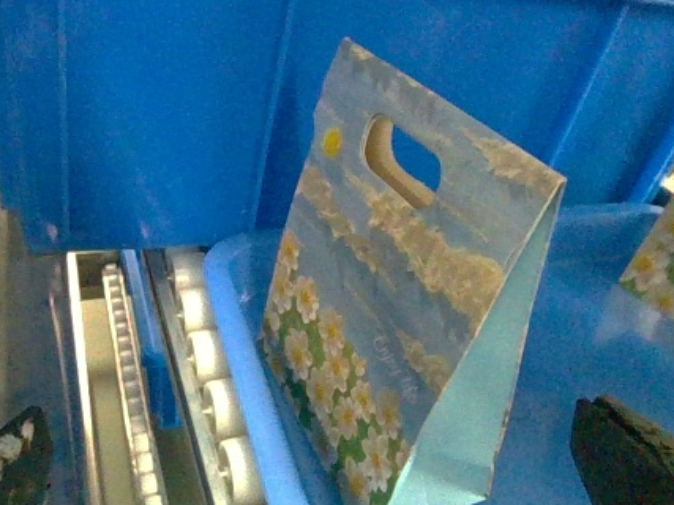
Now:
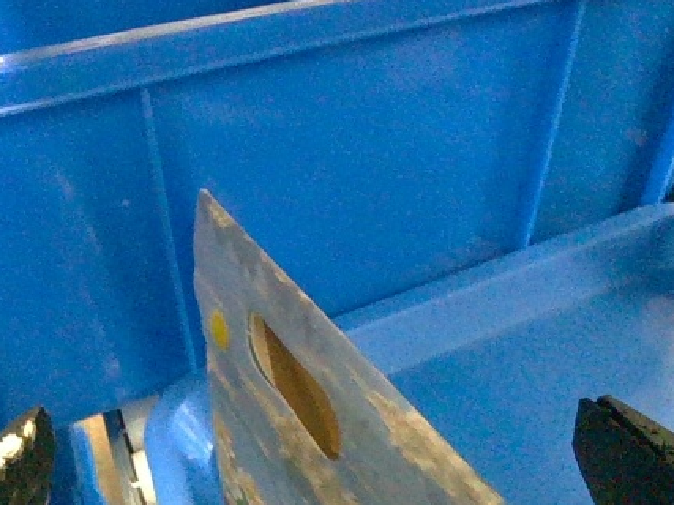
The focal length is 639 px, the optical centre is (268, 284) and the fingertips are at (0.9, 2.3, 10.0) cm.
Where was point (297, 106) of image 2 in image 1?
[398, 20]
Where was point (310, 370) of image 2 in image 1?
[425, 142]
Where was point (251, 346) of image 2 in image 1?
[363, 147]
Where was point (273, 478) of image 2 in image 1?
[341, 265]
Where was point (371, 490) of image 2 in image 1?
[458, 212]
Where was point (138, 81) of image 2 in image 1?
out of view
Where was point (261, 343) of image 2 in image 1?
[371, 145]
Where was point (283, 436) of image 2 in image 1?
[376, 209]
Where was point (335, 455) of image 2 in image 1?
[426, 205]
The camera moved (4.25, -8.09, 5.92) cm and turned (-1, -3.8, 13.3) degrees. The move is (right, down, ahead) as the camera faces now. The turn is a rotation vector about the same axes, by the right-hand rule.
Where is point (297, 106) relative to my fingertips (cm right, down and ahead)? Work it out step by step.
Match in image 1: (398, 20)
Lens distortion: small
Corrected for the turn = (398, 20) rotated by (1, 3.8, -13.3) degrees = (376, -25)
Disparity in y = -25 - 106 = -131 px
Pixels from centre = -25 - 284 = -309 px
Depth = (focal length * move down - pixels from centre * move ahead) / disparity = (639 * (-8.09) - (-309) * 5.92) / (-131) = (-5169.51 - (-1829.28)) / (-131) = -3340.23 / (-131) = 25.5 cm
Right of the camera = (x - centre x) * depth / focal length = (297 - 268) * 25.5 / 639 = 1.2 cm
Down from the camera = (y - centre y) * depth / focal length = (106 - 284) * 25.5 / 639 = -7.1 cm
Offset = (right, down, depth) - fingertips = (1.2, -7.1, 25.5) - (0.9, 2.3, 10.0) = (0.3, -9.4, 15.5) cm
Between the fingers? no
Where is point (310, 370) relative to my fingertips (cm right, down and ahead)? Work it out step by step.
Match in image 1: (425, 142)
Lens distortion: small
Corrected for the turn = (425, 142) rotated by (1, 3.8, -13.3) degrees = (432, 90)
Disparity in y = 90 - 370 = -280 px
Pixels from centre = 90 - 284 = -194 px
Depth = (focal length * move down - pixels from centre * move ahead) / disparity = (639 * (-8.09) - (-194) * 5.92) / (-280) = (-5169.51 - (-1148.48)) / (-280) = -4021.03 / (-280) = 14.4 cm
Right of the camera = (x - centre x) * depth / focal length = (310 - 268) * 14.4 / 639 = 0.9 cm
Down from the camera = (y - centre y) * depth / focal length = (370 - 284) * 14.4 / 639 = 1.9 cm
Offset = (right, down, depth) - fingertips = (0.9, 1.9, 14.4) - (0.9, 2.3, 10.0) = (0.0, -0.4, 4.4) cm
Between the fingers? no
